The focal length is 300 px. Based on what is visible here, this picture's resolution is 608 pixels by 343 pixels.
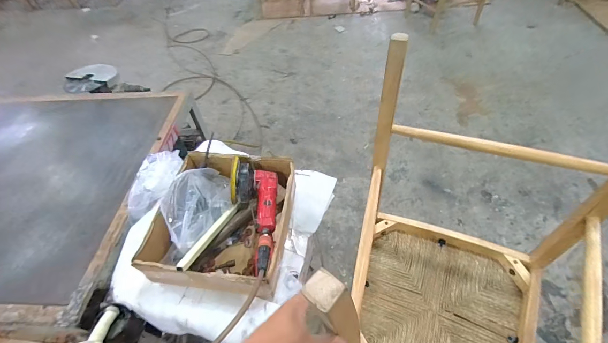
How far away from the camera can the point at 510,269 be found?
2.538 ft

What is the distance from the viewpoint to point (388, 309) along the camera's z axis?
770mm

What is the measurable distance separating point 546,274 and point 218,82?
2430mm

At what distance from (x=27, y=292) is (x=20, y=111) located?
0.92 meters

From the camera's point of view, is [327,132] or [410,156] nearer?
[410,156]

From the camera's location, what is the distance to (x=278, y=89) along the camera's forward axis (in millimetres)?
2323

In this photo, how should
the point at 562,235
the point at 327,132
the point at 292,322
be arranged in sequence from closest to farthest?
1. the point at 292,322
2. the point at 562,235
3. the point at 327,132

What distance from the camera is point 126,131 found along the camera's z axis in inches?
42.56

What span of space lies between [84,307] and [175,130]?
24.07 inches

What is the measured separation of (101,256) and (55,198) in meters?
0.31

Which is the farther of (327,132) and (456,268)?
(327,132)

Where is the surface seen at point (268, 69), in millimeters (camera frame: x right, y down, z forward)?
(-298, -861, 2525)

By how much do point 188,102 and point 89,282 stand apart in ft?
2.45

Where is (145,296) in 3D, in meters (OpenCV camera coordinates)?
(-0.374, 0.293, 0.700)

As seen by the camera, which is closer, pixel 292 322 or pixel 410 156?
pixel 292 322

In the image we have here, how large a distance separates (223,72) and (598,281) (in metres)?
2.60

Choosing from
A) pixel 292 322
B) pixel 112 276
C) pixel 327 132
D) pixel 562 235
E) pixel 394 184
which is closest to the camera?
pixel 292 322

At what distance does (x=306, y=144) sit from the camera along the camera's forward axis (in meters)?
1.97

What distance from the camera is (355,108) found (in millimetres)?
2071

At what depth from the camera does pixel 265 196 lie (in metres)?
0.69

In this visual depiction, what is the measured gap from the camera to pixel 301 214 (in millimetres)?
800

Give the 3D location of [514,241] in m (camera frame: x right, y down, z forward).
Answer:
(1.009, 0.338, 1.429)

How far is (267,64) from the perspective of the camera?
264.0cm
